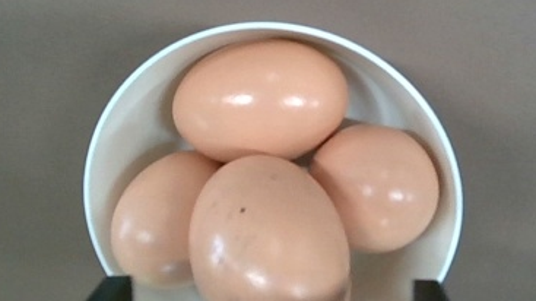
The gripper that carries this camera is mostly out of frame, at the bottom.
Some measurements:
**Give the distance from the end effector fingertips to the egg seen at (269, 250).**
Around 2.8 cm

